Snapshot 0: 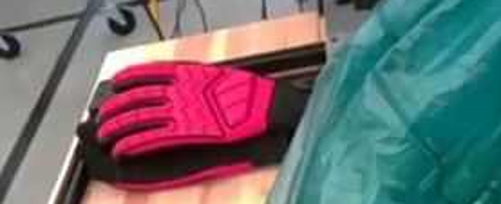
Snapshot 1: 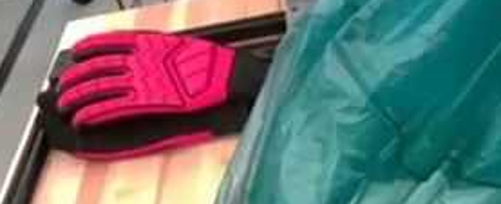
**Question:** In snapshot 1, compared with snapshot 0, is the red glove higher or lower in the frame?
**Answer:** higher

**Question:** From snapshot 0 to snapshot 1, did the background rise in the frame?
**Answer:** yes

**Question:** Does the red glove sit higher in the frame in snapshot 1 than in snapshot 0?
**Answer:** yes

